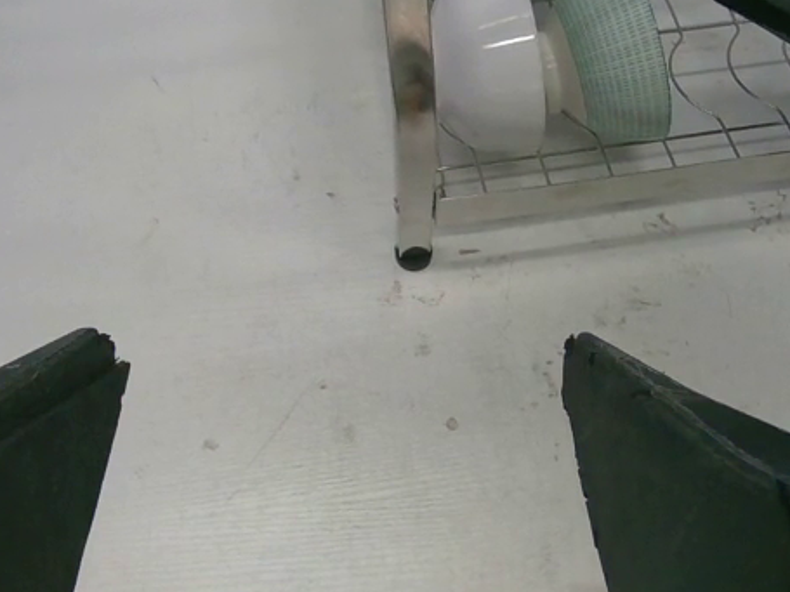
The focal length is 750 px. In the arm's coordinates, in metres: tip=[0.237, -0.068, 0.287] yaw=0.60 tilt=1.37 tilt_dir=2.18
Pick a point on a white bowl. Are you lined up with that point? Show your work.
White bowl: at (487, 46)
Where the gripper would land, going straight down: (368, 536)
Offset right in the image ~ 0.061 m
Offset up in the image ~ 0.220 m
Image right, in the arm's axes = (cos(yaw), sin(yaw)) = (cos(0.60), sin(0.60)) = (0.825, 0.565)
Image up, in the arm's axes = (-sin(yaw), cos(yaw)) = (-0.565, 0.825)
Move = offset right * image right + offset up * image up = 0.061 * (0.825, 0.565) + 0.220 * (-0.565, 0.825) = (-0.074, 0.216) m
Target = tip + move = (0.237, -0.068) + (-0.074, 0.216) = (0.163, 0.148) m
Length of the move = sqrt((-0.074)**2 + 0.216**2) = 0.228 m
Lined up (within 0.02 m)? 0.228 >= 0.02, so no
